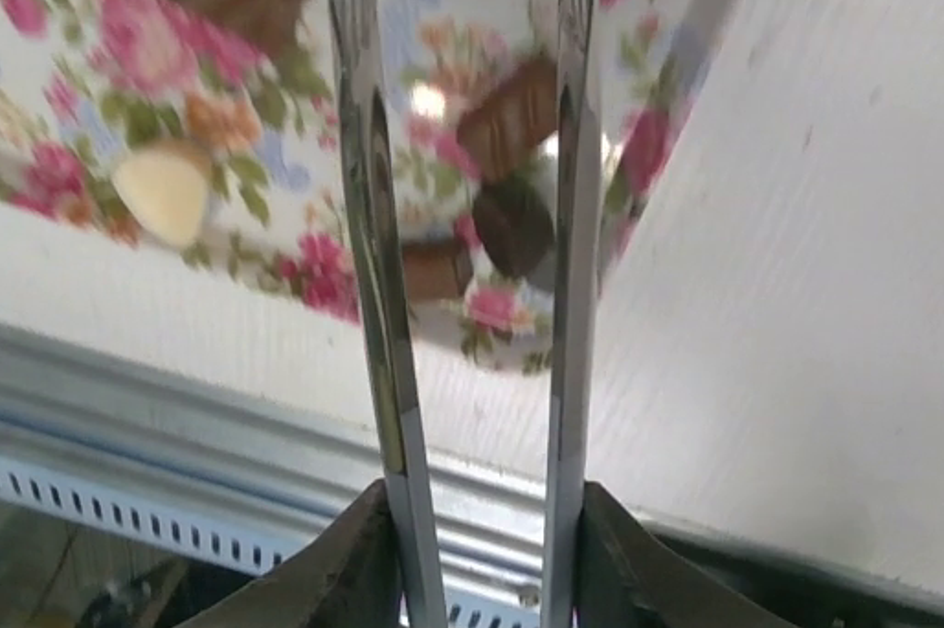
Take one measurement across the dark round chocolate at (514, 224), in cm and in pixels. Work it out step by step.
Physical size ≈ 2.9 cm
Endpoints: (493, 182), (535, 266)
Apparent size = √((535 - 493)² + (266 - 182)²) = 94 px
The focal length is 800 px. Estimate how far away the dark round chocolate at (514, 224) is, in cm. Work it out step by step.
Depth = focal length · physical size / apparent size = 800 · 2.9 / 94 = 24.7 cm
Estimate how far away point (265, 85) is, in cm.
24.8
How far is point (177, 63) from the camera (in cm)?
24.8
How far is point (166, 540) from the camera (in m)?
0.42
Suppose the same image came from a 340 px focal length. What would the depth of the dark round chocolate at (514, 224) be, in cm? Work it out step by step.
Depth = focal length · physical size / apparent size = 340 · 2.9 / 94 = 10.5 cm
